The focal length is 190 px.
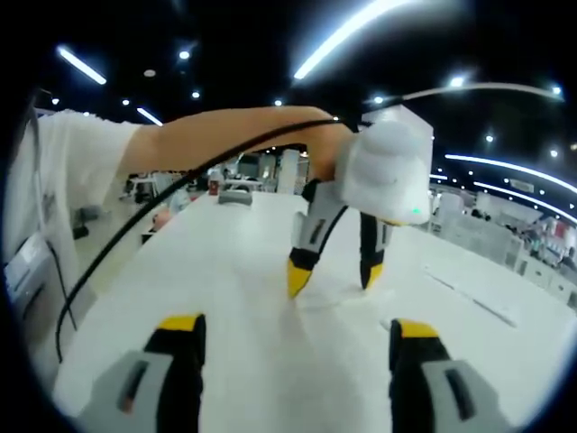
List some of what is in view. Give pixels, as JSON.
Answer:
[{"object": "black cable", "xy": [131, 225]}]

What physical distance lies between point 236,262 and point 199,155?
17.2cm

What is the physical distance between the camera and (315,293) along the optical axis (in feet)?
0.772

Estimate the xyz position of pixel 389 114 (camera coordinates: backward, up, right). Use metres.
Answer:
(-2.366, 1.887, 1.494)

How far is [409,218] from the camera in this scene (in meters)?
0.112

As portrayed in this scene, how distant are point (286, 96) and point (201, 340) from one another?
156.37 inches

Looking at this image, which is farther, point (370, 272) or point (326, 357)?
point (370, 272)

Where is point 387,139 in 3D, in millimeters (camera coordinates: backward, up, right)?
(-93, 54, 53)

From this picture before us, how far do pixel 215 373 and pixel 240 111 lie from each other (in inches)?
9.85

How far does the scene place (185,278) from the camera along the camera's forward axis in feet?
0.702

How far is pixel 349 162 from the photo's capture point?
0.412 ft

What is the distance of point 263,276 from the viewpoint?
259 millimetres

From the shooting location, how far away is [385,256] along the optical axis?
0.413 metres

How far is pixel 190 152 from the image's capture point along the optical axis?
18.0cm

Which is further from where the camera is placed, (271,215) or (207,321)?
(271,215)

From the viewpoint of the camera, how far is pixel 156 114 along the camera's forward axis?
9.714 feet

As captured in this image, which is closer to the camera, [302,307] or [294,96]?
[302,307]

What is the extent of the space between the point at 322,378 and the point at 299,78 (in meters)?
3.256
